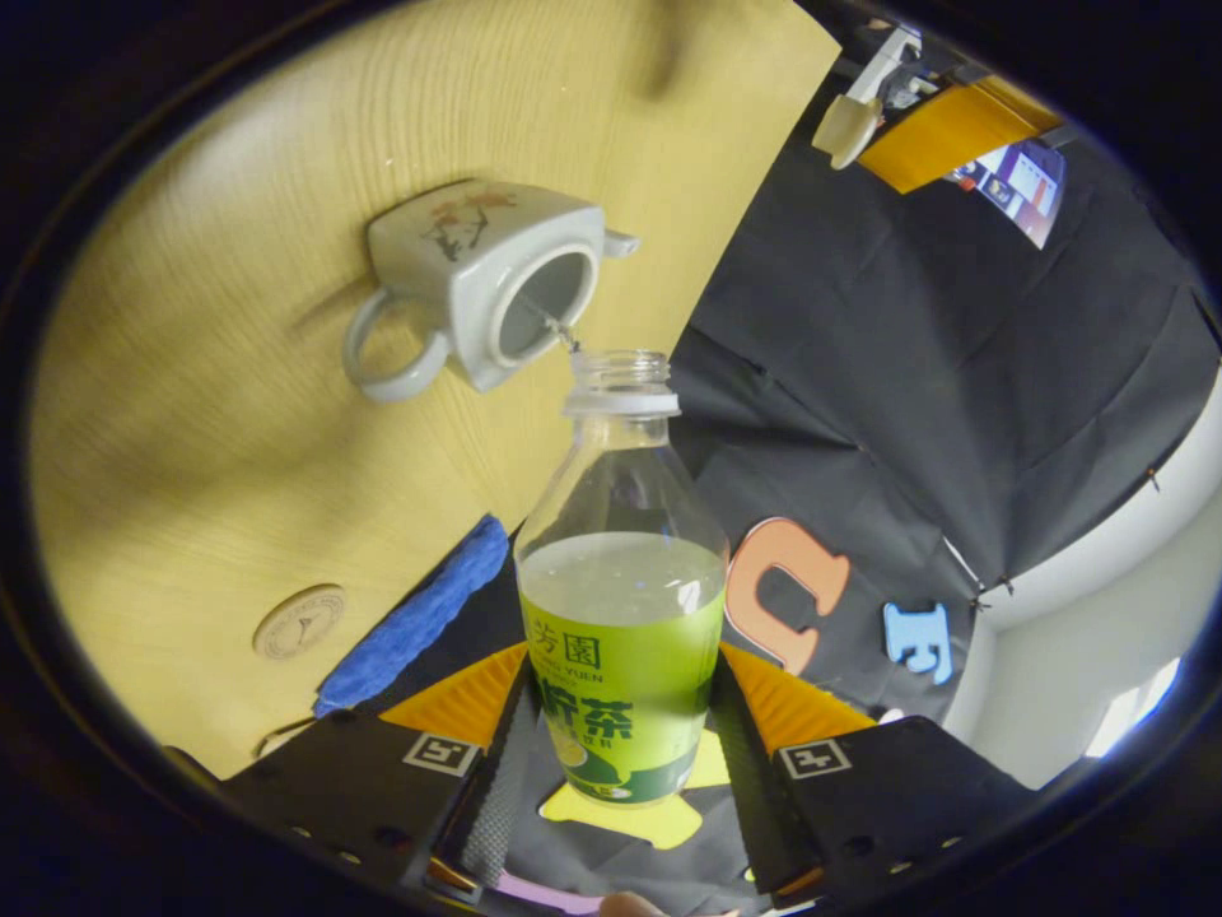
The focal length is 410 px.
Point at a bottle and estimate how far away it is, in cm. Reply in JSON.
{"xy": [621, 543], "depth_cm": 9.9}
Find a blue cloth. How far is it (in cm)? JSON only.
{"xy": [406, 632], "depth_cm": 39.4}
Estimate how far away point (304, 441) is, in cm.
14.9
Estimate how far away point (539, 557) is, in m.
0.102
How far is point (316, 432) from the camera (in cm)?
15.4
